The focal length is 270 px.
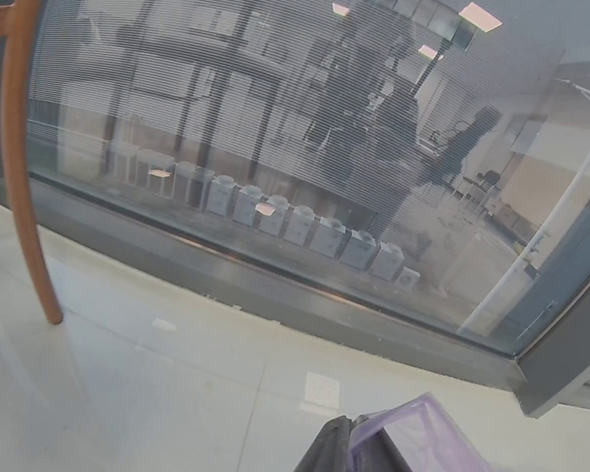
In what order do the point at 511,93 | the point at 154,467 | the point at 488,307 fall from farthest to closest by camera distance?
the point at 488,307 > the point at 511,93 > the point at 154,467

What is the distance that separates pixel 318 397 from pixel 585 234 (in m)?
0.651

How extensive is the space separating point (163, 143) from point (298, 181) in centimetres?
25.3

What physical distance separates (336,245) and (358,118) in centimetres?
22.2

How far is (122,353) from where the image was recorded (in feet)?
1.056

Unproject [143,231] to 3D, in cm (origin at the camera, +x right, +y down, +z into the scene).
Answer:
(-29.1, -1.6, 49.0)

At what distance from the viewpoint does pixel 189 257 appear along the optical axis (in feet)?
1.555

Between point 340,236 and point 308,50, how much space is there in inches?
12.38

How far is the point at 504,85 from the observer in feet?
1.109

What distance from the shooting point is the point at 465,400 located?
0.412 metres

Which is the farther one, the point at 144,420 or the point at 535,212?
the point at 535,212

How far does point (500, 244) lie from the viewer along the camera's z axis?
429 millimetres

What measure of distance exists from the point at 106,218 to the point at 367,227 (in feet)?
1.660

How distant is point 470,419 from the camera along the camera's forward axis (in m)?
0.375

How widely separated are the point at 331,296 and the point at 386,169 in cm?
25.7

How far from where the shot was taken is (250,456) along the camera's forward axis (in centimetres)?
25.4

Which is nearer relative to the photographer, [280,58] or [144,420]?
[144,420]

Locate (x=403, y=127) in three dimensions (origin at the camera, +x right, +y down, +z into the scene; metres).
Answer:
(0.169, -0.181, 0.401)

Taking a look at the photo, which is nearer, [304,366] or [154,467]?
[154,467]

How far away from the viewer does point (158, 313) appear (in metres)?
0.403

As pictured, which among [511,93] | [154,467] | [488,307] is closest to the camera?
[154,467]

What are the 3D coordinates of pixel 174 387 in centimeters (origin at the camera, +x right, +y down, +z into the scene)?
(-16.8, 19.2, 30.6)

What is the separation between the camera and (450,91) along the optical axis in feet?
1.195
